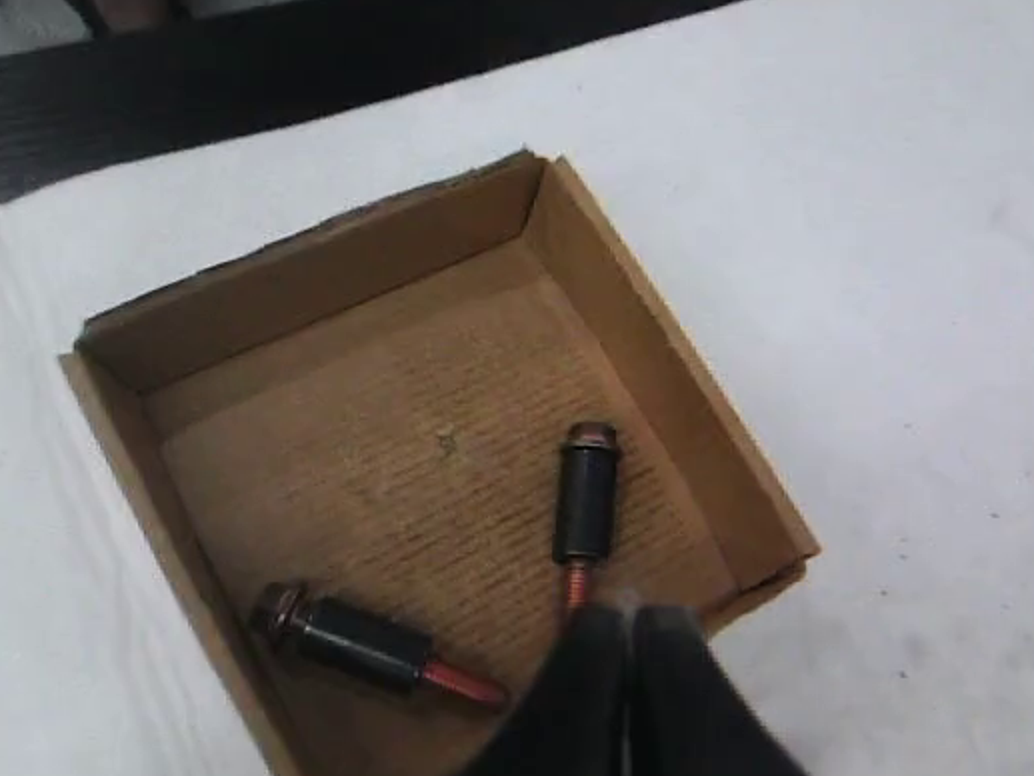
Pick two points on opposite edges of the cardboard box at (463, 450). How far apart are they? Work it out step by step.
True size ≈ 15.3 cm
Endpoints: (182, 605), (680, 332)
Size in pixels = √((680 − 182)² + (605 − 332)²) = 568 px
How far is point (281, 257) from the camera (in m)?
0.282
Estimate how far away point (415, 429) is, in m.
0.311
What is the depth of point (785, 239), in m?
0.366
